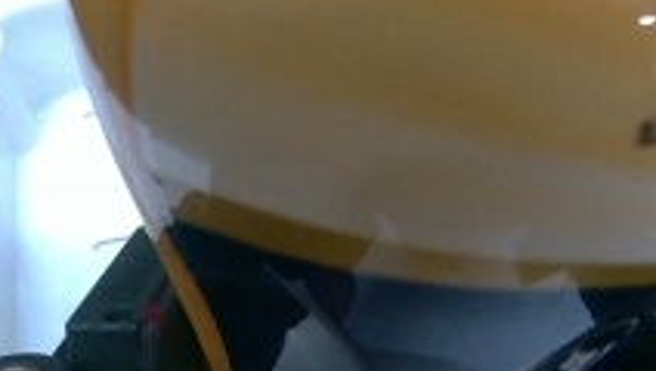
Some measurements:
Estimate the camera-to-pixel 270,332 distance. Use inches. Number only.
2.6
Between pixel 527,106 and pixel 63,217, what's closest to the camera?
pixel 527,106
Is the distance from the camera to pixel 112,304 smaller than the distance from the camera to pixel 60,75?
yes
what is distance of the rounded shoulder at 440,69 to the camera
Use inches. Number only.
1.9
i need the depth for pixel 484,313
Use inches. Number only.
2.4
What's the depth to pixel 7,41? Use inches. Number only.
7.7
